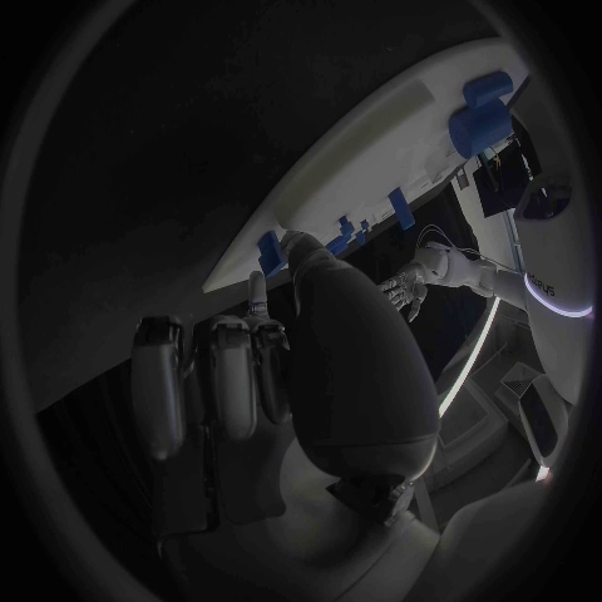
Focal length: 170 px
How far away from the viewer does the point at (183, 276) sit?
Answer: 123 mm.
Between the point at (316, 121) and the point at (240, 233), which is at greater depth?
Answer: The point at (240, 233).
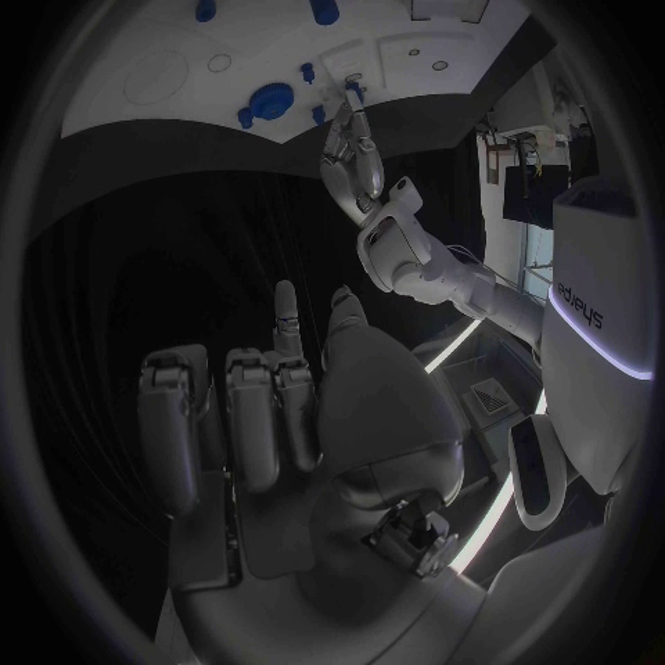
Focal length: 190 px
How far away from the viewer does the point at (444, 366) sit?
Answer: 2532 mm.
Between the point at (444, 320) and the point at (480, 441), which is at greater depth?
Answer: The point at (480, 441).
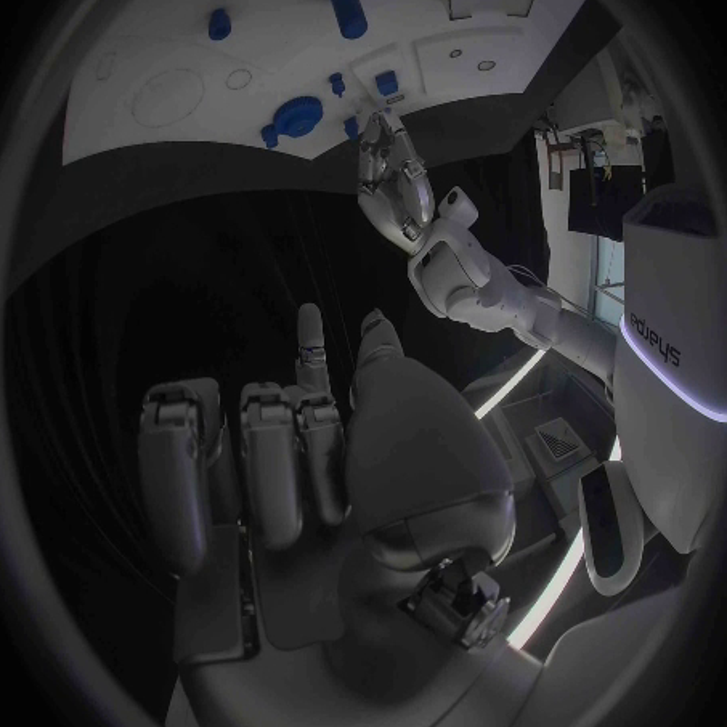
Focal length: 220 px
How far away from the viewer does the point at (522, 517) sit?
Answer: 1824 mm.
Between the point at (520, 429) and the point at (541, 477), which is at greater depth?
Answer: The point at (520, 429).
